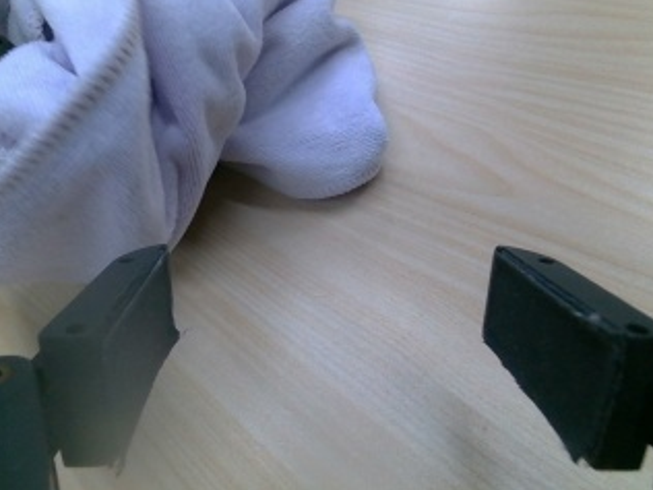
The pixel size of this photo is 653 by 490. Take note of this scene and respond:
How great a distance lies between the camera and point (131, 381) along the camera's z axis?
0.074 metres

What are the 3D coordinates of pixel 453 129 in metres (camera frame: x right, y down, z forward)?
(0.058, -0.053, 0.210)

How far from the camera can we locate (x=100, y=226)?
0.137 meters

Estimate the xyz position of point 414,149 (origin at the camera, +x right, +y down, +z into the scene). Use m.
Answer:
(0.039, -0.043, 0.206)

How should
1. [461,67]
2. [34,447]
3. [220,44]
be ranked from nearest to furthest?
[34,447], [220,44], [461,67]

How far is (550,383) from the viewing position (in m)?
0.084

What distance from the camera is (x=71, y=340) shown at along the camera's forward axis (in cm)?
6.2

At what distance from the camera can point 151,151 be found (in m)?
0.138

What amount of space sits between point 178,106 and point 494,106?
14.7 cm

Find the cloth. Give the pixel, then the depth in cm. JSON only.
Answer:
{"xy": [162, 120], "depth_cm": 14.7}

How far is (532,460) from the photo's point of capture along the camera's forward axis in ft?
0.423

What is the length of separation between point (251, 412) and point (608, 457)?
10.2cm

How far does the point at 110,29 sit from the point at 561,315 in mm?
131

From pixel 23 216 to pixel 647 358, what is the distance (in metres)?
0.146

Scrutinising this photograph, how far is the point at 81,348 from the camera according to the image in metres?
0.063

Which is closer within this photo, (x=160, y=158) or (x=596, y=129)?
(x=160, y=158)

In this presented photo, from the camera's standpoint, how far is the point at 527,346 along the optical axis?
0.089 metres

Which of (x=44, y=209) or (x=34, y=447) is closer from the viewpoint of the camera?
(x=34, y=447)
